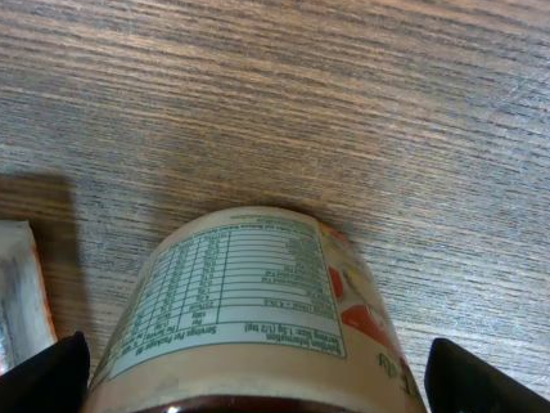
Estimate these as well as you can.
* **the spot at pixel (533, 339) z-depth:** 0.131 metres.
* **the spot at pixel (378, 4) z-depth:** 0.088 metres.
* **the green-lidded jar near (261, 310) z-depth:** 0.068 metres.
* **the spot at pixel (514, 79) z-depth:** 0.095 metres.
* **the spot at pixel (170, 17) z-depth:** 0.088 metres.
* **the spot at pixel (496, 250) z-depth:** 0.116 metres.
